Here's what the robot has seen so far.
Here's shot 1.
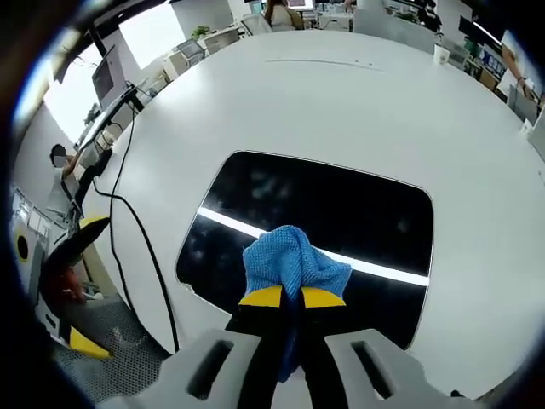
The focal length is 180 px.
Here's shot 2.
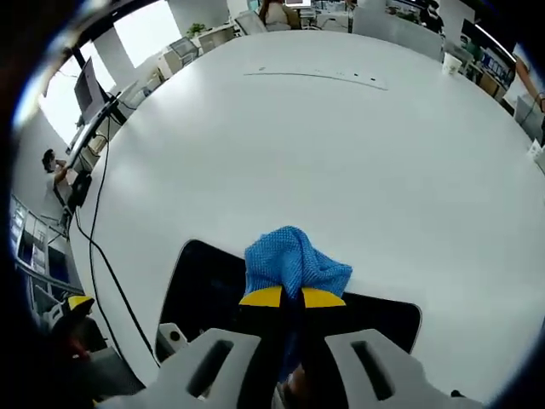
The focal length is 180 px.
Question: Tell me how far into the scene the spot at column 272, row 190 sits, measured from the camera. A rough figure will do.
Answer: About 173 mm.

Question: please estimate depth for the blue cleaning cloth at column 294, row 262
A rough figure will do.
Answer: About 110 mm.

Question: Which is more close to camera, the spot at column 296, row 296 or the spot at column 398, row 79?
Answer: The spot at column 296, row 296.

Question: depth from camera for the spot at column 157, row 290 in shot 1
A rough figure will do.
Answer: About 150 mm.

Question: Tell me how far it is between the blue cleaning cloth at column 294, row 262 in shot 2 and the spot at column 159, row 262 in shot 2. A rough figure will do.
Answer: About 153 mm.

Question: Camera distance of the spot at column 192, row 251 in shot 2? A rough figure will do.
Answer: About 153 mm.

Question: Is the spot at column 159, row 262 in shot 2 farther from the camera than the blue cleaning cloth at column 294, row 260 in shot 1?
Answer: Yep.

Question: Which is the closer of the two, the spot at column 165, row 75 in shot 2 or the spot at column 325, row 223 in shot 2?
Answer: The spot at column 325, row 223 in shot 2.

